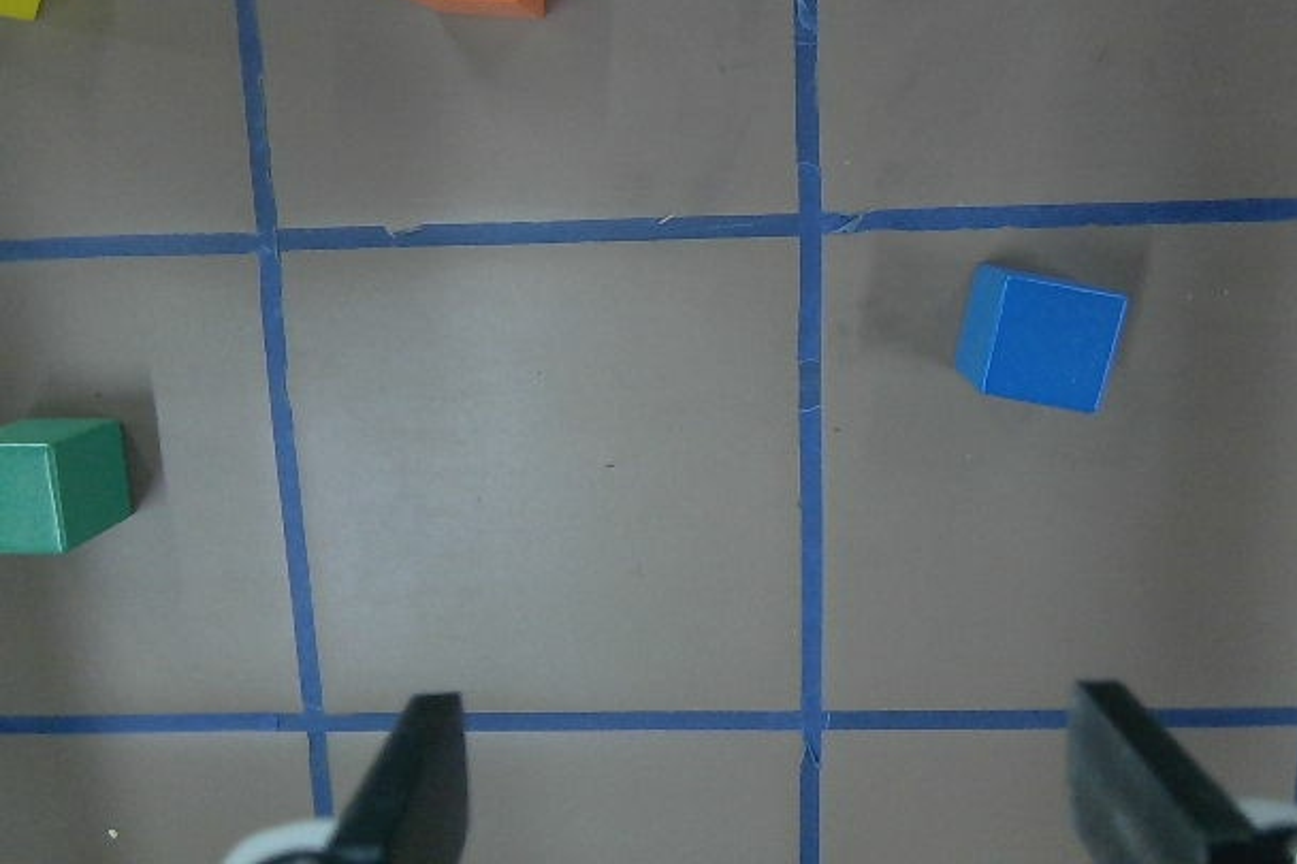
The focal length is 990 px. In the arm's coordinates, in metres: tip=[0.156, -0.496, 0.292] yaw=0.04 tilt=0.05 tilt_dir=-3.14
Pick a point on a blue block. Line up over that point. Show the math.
Blue block: at (1044, 338)
Going straight down, the gripper lands at: (744, 407)
Gap right in the image ~ 0.119 m
Gap up in the image ~ 0.035 m
Image right, in the arm's axes = (cos(yaw), sin(yaw)) = (cos(0.04), sin(0.04)) = (0.999, 0.040)
Image up, in the arm's axes = (-sin(yaw), cos(yaw)) = (-0.040, 0.999)
Move = gap right * image right + gap up * image up = 0.119 * (0.999, 0.040) + 0.035 * (-0.040, 0.999) = (0.117, 0.040) m
New position = tip + move = (0.156, -0.496) + (0.117, 0.040) = (0.273, -0.456) m
Length of the move = sqrt(0.117**2 + 0.040**2) = 0.124 m
Lined up before the move (within 0.02 m)? 0.124 >= 0.02, so no
